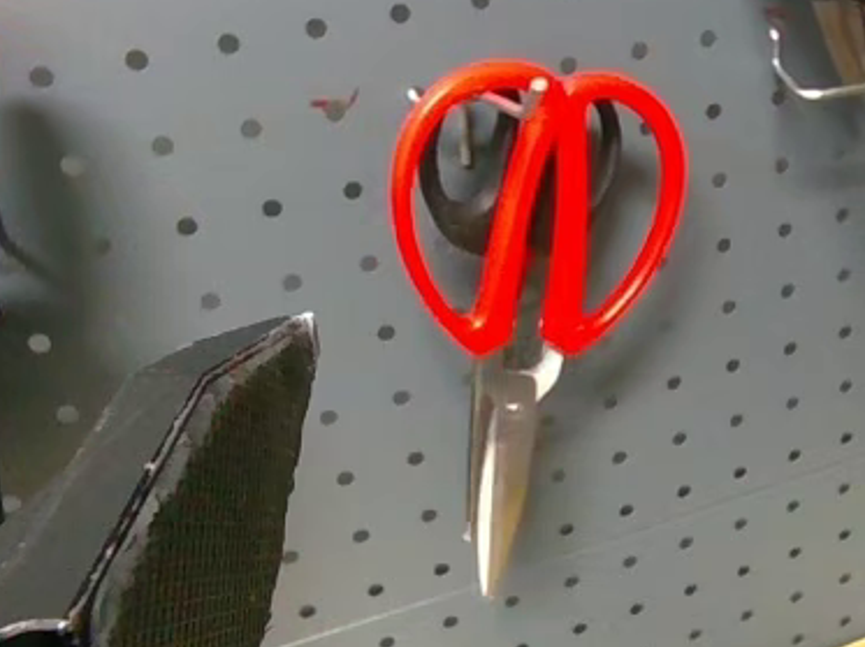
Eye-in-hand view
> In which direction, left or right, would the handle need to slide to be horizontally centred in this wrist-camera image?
left
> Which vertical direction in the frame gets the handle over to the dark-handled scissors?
up
